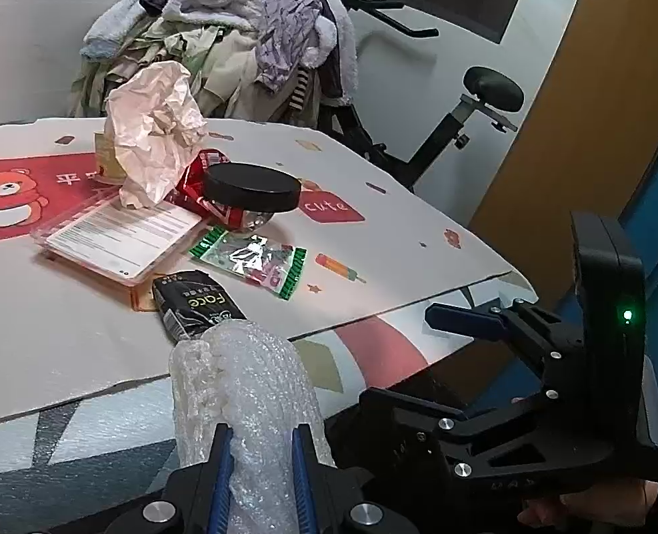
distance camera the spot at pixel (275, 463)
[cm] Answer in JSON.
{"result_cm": 11.0}
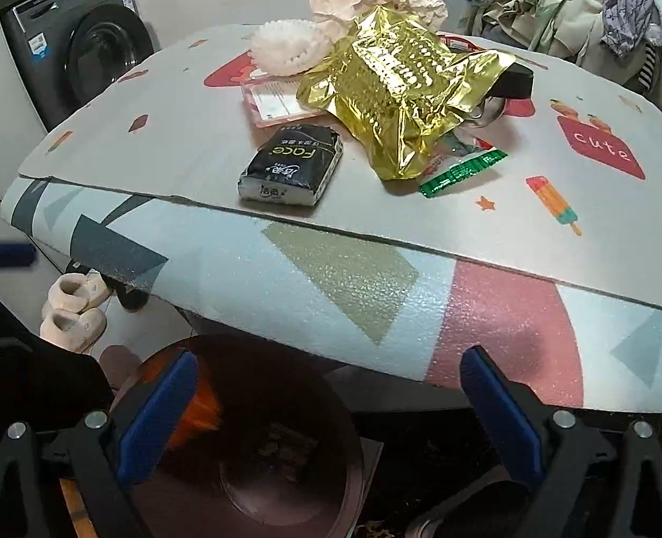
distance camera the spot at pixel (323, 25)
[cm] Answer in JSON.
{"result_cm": 21.8}
